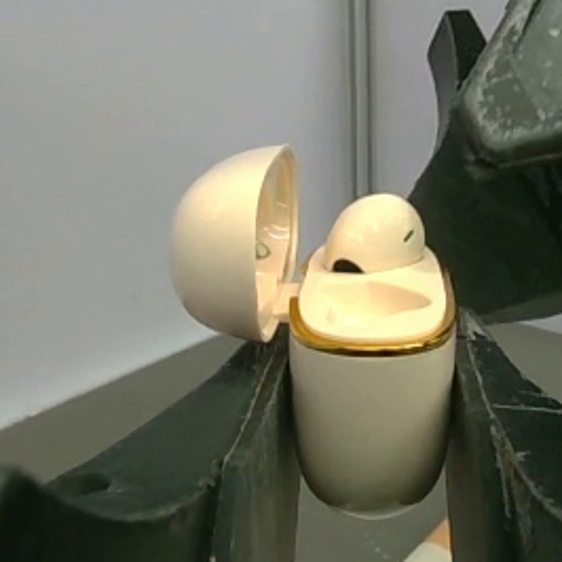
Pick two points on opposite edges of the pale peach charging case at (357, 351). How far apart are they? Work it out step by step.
True size ≈ 5.7 cm
Endpoints: (226, 161), (439, 468)
Size in pixels = √((439 - 226)² + (468 - 161)²) = 374 px
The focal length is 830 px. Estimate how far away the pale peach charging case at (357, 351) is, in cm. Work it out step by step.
Distance from the camera = focal length · true size / size in pixels = 830 · 5.7 / 374 = 12.6 cm
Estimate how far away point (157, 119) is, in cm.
83.6
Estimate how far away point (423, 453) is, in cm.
12.0
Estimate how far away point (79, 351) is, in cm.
80.4
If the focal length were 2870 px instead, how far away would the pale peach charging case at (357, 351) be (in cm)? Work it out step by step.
Distance from the camera = focal length · true size / size in pixels = 2870 · 5.7 / 374 = 43.7 cm
